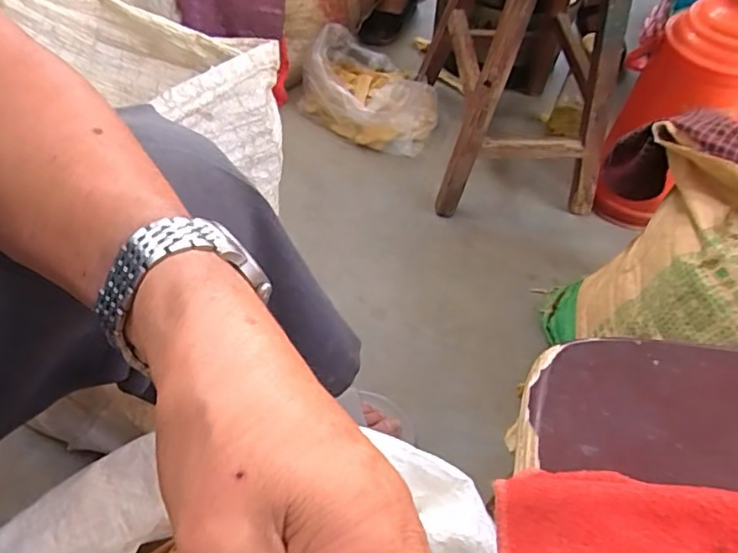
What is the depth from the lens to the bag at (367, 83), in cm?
106.9
